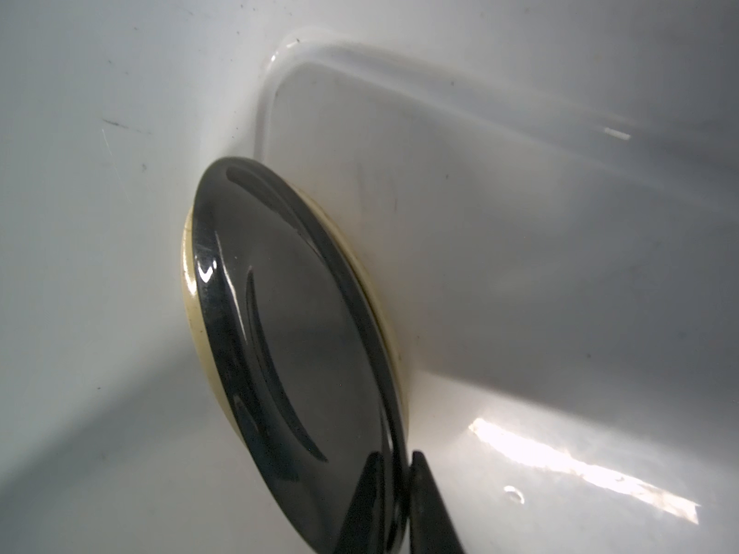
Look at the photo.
- the point at x=128, y=426 vs the point at x=626, y=287 nearer camera: point at x=626, y=287
- estimated depth of the point at x=210, y=46 (inches): 5
- straight-line distance the point at x=652, y=185 to the point at x=210, y=46 (inches): 6
